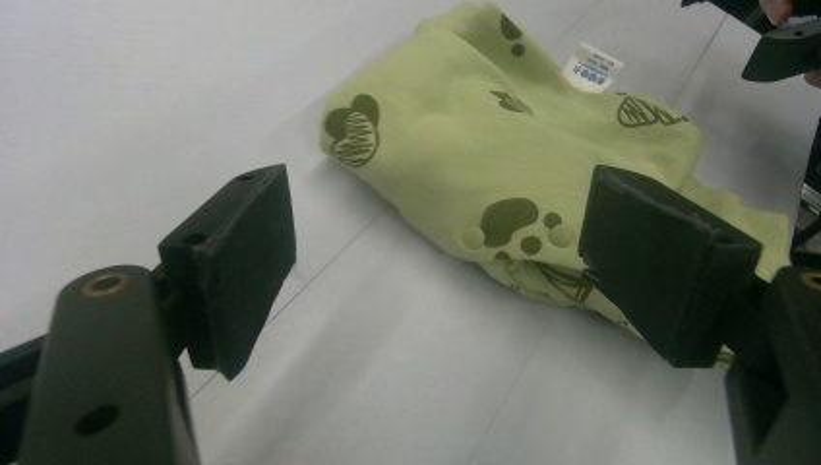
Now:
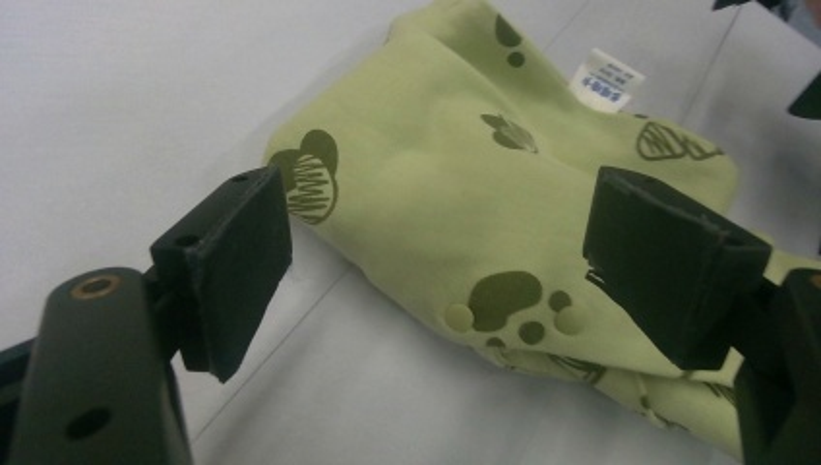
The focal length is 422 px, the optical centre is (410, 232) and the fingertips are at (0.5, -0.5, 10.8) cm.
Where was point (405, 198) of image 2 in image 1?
[431, 144]
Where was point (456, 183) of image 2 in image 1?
[470, 134]
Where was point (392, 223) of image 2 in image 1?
[420, 163]
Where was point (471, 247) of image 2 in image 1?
[483, 181]
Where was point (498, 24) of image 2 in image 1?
[503, 21]
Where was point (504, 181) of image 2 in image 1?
[508, 134]
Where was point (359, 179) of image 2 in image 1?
[395, 130]
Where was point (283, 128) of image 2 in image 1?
[338, 93]
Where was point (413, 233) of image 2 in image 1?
[437, 170]
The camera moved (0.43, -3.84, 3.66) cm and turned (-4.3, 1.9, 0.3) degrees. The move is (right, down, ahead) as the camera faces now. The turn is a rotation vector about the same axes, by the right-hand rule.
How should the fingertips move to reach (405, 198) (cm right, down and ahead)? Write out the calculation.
In image 1: (431, 144)
Lens distortion: small
Corrected for the turn = (431, 144) rotated by (4.3, -1.9, -0.3) degrees = (417, 110)
Parallax in y = 110 - 198 = -88 px
Pixels from centre = 110 - 232 = -122 px
Depth = (focal length · move down - pixels from centre · move ahead) / parallax = (422 · (-3.84) - (-122) · 3.66) / (-88) = (-1620.48 - (-446.52)) / (-88) = -1173.96 / (-88) = 13.3 cm
Right of the camera = (x - centre x) · depth / focal length = (405 - 410) · 13.3 / 422 = -0.2 cm
Down from the camera = (y - centre y) · depth / focal length = (198 - 232) · 13.3 / 422 = -1.1 cm
From the fingertips = (right, down, depth) - fingertips = (-0.2, -1.1, 13.3) - (0.5, -0.5, 10.8) = (-0.7, -0.6, 2.5) cm
Between the fingers? no
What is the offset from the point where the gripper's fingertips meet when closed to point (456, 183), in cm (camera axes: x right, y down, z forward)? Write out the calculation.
In image 1: (470, 134)
Lens distortion: small
Corrected for the turn = (470, 134) rotated by (4.3, -1.9, -0.3) degrees = (456, 100)
Parallax in y = 100 - 183 = -83 px
Pixels from centre = 100 - 232 = -132 px
Depth = (focal length · move down - pixels from centre · move ahead) / parallax = (422 · (-3.84) - (-132) · 3.66) / (-83) = (-1620.48 - (-483.12)) / (-83) = -1137.36 / (-83) = 13.7 cm
Right of the camera = (x - centre x) · depth / focal length = (456 - 410) · 13.7 / 422 = 1.5 cm
Down from the camera = (y - centre y) · depth / focal length = (183 - 232) · 13.7 / 422 = -1.6 cm
From the fingertips = (right, down, depth) - fingertips = (1.5, -1.6, 13.7) - (0.5, -0.5, 10.8) = (1.0, -1.1, 2.9) cm
Between the fingers? no
